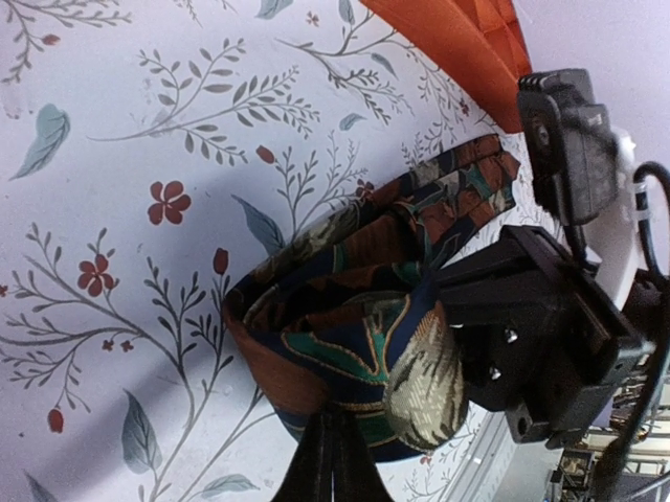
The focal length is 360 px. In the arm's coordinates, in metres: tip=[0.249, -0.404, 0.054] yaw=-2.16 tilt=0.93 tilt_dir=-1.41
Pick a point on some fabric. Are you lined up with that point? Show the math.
Fabric: at (378, 345)
Going straight down, the gripper lands at: (286, 408)
Offset right in the image ≈ 0.002 m
Offset up in the image ≈ 0.026 m
Image right, in the arm's axes = (cos(yaw), sin(yaw)) = (cos(-2.16), sin(-2.16)) = (-0.556, -0.831)
Image up, in the arm's axes = (-sin(yaw), cos(yaw)) = (0.831, -0.556)
Move = offset right · image right + offset up · image up = 0.002 · (-0.556, -0.831) + 0.026 · (0.831, -0.556) = (0.020, -0.016) m
Target = tip + move = (0.249, -0.404) + (0.020, -0.016) = (0.269, -0.420) m
Length of the move = √(0.020² + (-0.016)²) = 0.026 m
Lined up (within 0.02 m)? 0.026 ≥ 0.02, so no
